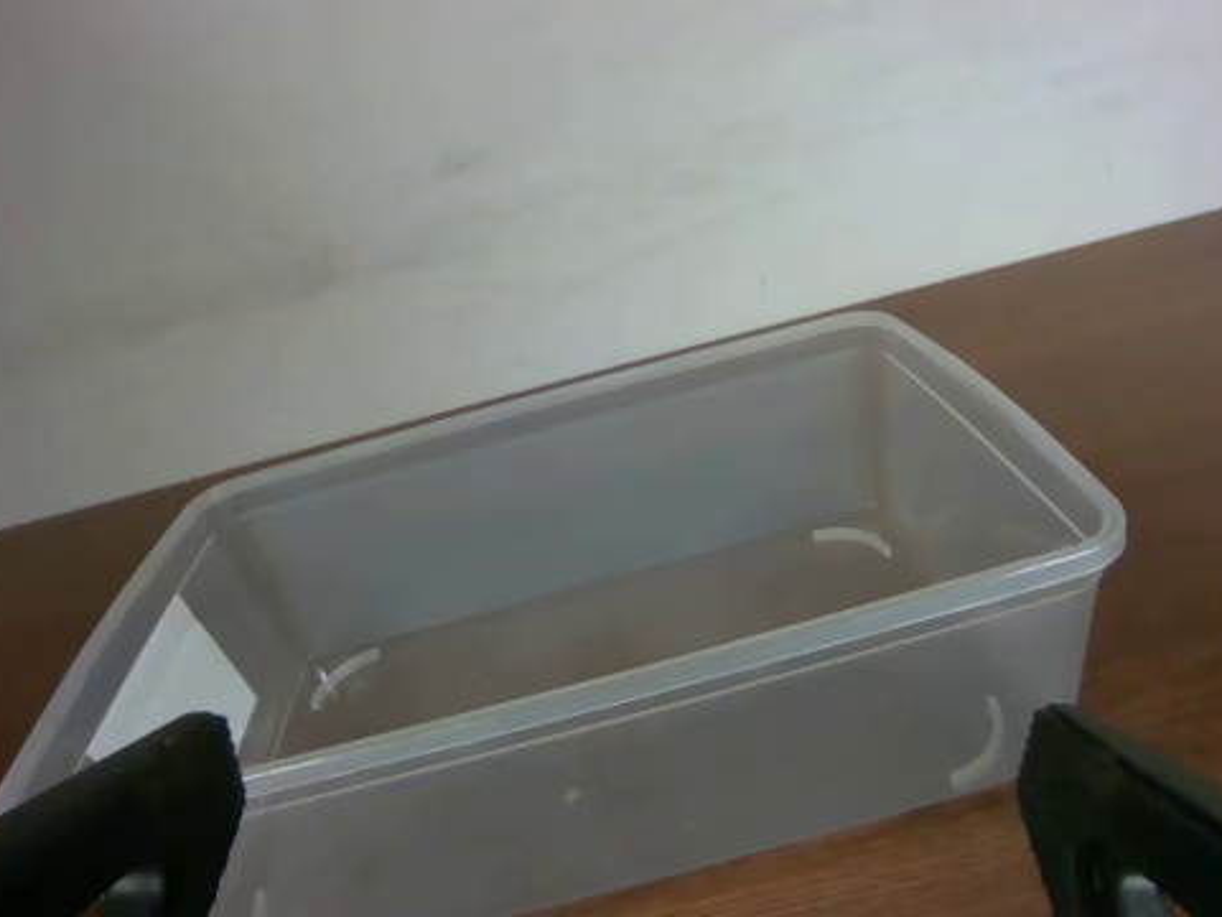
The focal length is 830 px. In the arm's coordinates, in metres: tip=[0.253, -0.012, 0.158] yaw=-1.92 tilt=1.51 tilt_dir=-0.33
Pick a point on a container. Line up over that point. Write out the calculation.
Container: pixel (647, 622)
Where the gripper would land: below the picture
Error right in the picture ≈ -0.035 m
Error up in the picture ≈ 0.224 m
Picture right, in the arm's axes = (cos(yaw), sin(yaw)) = (cos(-1.92), sin(-1.92)) = (-0.342, -0.940)
Picture up, in the arm's axes = (-sin(yaw), cos(yaw)) = (0.940, -0.342)
Move = error right * picture right + error up * picture up = -0.035 * (-0.342, -0.940) + 0.224 * (0.940, -0.342) = (0.223, -0.044) m
Goal = tip + move = (0.253, -0.012) + (0.223, -0.044) = (0.476, -0.056) m
Distance to move = sqrt(0.223^2 + (-0.044)^2) = 0.227 m
Lined up before moving (within 0.02 m)? 0.227 >= 0.02, so no
